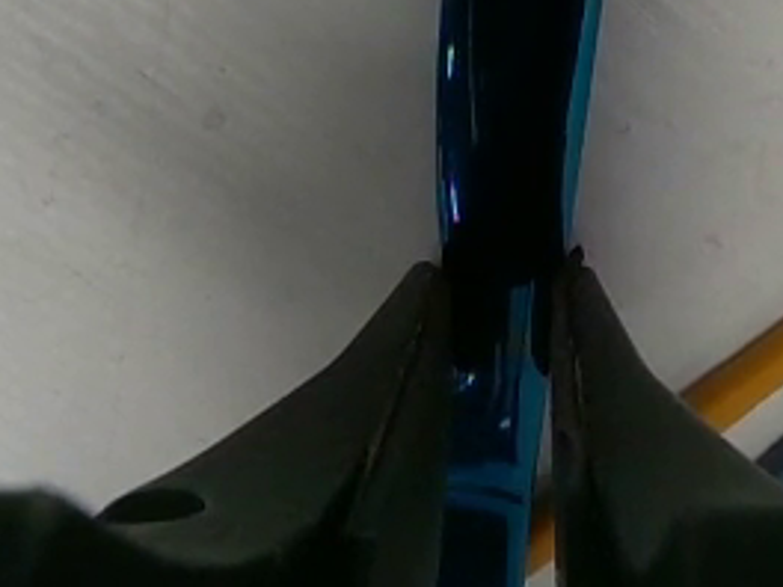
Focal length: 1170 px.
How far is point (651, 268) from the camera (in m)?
0.149
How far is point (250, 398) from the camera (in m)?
0.161
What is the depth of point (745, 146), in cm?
14.0
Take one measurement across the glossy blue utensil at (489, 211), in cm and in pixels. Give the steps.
Physical span ≈ 1.5 cm
Opposite edges: (440, 205), (569, 222)
Span in pixels = sqrt((569 - 440)^2 + (222 - 205)^2) = 130 px
